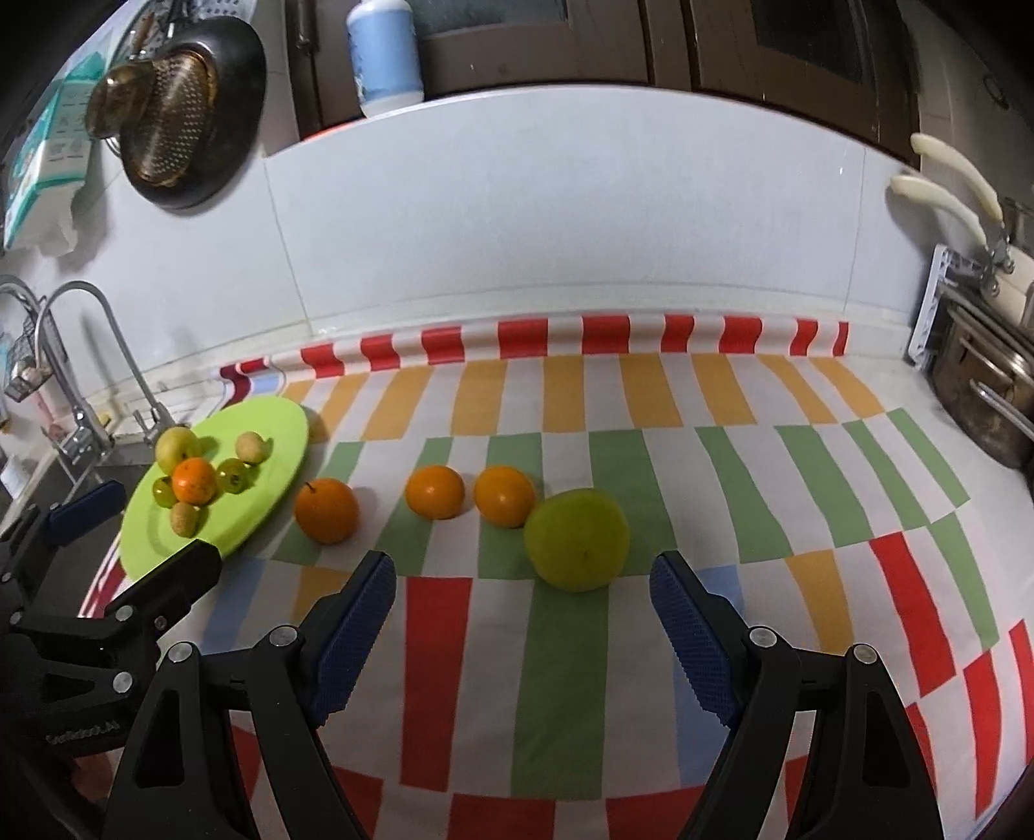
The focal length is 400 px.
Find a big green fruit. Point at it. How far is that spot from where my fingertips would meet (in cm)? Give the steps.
Where the fingertips would meet: pixel (526, 554), depth: about 12.9 cm
Big green fruit: pixel (576, 535), depth: about 16.5 cm
Ahead = object depth - fingertip depth = 16.5 - 12.9 = 3.6 cm
Right of the fingertips: about 2.1 cm
Down from the fingertips: about 0.2 cm
Total distance = sqrt(ahead^2 + right^2 + down^2) = sqrt(3.6^2 + 2.1^2 + 0.2^2) = 4.2 cm
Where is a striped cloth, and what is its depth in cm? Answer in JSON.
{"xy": [511, 707], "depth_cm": 14.5}
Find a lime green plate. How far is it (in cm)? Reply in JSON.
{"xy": [231, 517], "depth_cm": 23.7}
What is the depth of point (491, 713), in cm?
14.4
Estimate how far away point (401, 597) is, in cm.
19.2
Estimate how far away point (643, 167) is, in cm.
26.2
